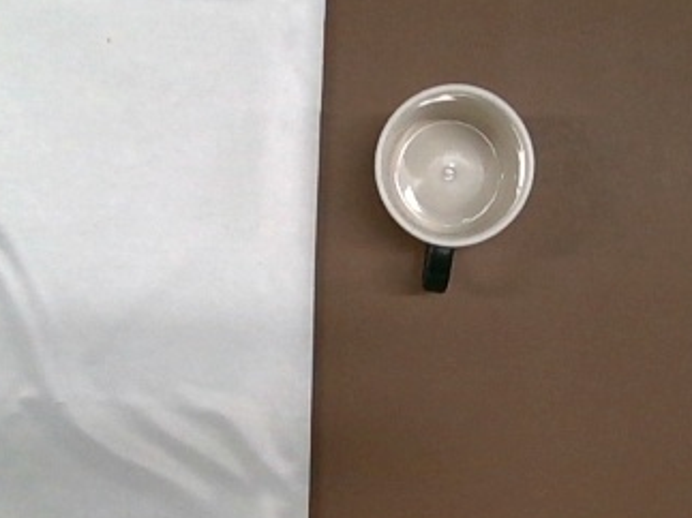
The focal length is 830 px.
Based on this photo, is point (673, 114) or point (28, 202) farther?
point (28, 202)

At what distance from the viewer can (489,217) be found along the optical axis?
1.825ft

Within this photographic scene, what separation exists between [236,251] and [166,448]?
153 mm

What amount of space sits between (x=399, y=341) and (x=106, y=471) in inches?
9.26

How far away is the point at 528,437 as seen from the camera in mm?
583

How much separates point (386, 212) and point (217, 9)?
7.00 inches

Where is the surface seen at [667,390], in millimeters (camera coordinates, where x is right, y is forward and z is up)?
(230, 572, -94)

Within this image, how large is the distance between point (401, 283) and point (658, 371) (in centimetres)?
19.4

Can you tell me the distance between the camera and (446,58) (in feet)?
1.895

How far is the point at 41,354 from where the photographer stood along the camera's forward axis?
0.607m

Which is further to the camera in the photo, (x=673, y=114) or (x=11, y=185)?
(x=11, y=185)

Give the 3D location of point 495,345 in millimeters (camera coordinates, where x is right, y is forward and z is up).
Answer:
(107, 583, -62)

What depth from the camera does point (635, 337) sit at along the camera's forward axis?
573 millimetres

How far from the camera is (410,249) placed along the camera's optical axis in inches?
23.05

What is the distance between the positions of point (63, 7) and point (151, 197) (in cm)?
13.9

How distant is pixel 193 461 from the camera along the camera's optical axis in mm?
601

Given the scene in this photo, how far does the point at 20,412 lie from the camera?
61.0 centimetres

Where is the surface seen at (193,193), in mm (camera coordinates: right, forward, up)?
(-105, 594, 44)

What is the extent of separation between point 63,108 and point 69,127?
14 mm

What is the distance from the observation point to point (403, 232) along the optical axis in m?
0.585
